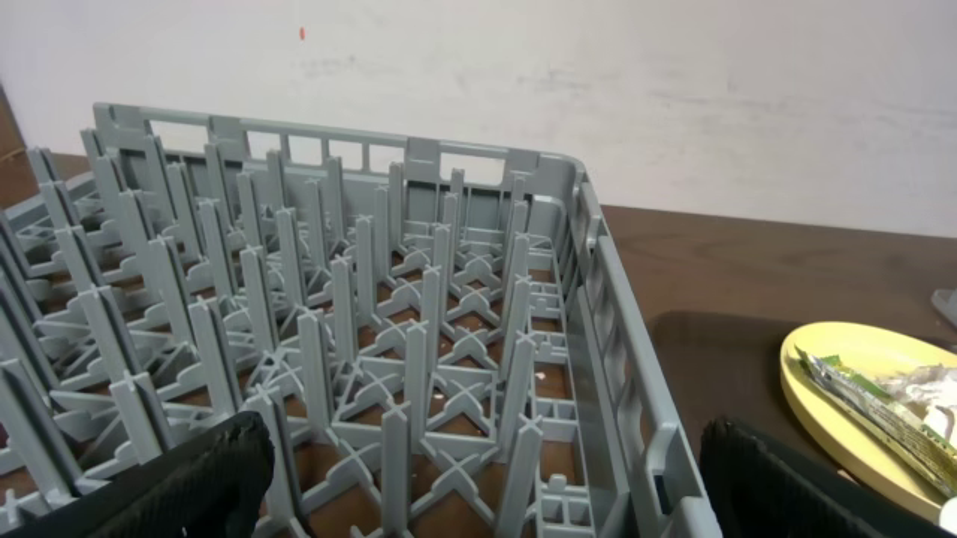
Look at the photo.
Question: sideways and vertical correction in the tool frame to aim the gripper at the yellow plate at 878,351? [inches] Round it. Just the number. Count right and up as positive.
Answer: (12, -6)

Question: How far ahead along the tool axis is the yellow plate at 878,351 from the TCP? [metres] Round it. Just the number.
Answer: 0.25

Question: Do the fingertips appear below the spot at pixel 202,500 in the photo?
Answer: no

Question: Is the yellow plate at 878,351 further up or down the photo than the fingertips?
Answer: up

